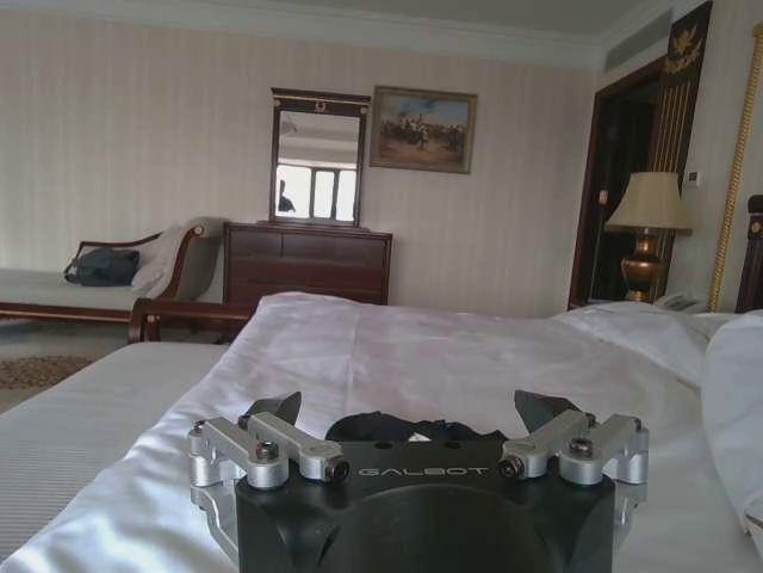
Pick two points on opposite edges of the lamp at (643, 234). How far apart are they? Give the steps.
Actual size ≈ 58.8 cm
Edge pixels: (623, 274), (675, 174)
Size in the image = √((675 - 623)² + (274 - 174)²) = 113 px
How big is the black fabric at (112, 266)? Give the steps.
Actual size ≈ 49.8 cm
Edge pixels: (68, 266), (137, 266)
Size in the image = 137 - 68 = 69 px
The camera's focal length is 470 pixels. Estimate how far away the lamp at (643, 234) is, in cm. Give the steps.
Depth = focal length · actual size / size in the image = 470 · 58.8 / 113 = 244.6 cm
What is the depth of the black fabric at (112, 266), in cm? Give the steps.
Depth = focal length · actual size / size in the image = 470 · 49.8 / 69 = 339.2 cm
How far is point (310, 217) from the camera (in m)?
3.69
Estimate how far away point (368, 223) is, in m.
3.77
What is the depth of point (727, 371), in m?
0.61
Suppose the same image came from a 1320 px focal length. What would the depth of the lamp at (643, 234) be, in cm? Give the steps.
Depth = focal length · actual size / size in the image = 1320 · 58.8 / 113 = 686.9 cm
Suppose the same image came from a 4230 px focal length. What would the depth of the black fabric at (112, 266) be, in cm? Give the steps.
Depth = focal length · actual size / size in the image = 4230 · 49.8 / 69 = 3053.0 cm
